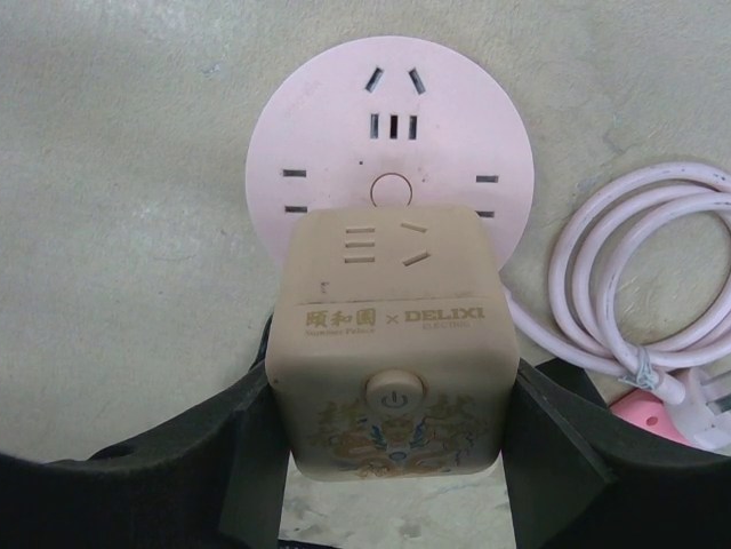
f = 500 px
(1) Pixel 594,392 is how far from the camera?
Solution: The depth is 20.9 centimeters.
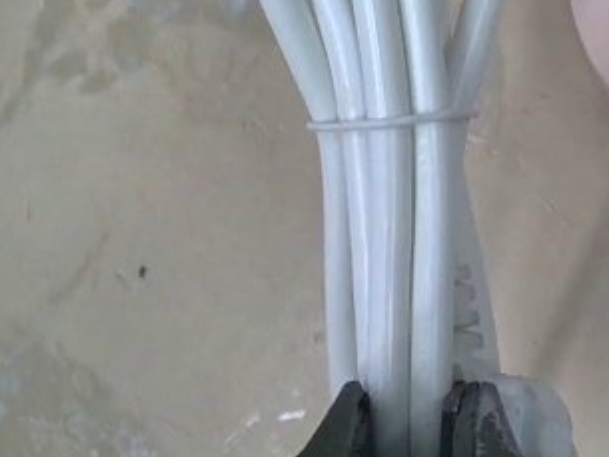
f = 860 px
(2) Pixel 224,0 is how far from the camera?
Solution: The depth is 29.1 centimeters.
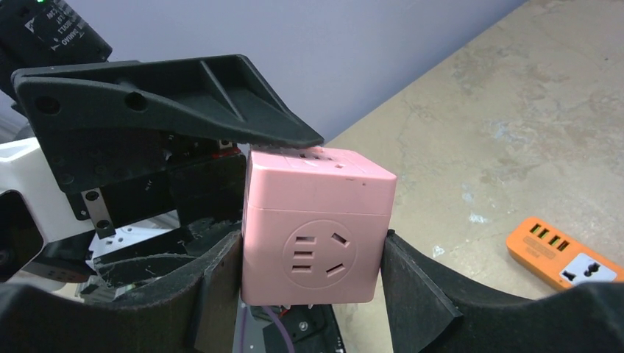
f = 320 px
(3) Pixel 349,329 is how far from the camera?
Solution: The depth is 45.9 centimeters.
